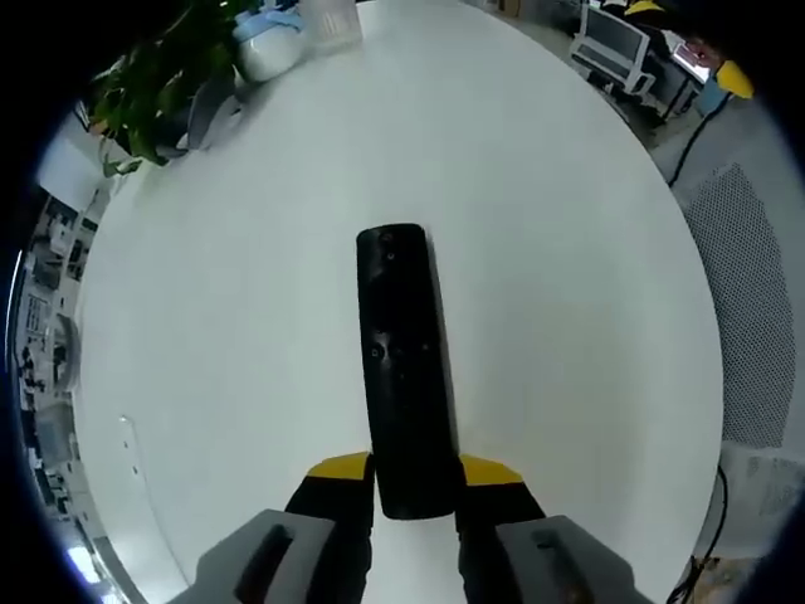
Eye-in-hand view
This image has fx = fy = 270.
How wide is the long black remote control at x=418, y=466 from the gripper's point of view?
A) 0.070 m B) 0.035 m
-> B) 0.035 m
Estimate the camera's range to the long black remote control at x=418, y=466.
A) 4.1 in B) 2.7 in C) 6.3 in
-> A) 4.1 in
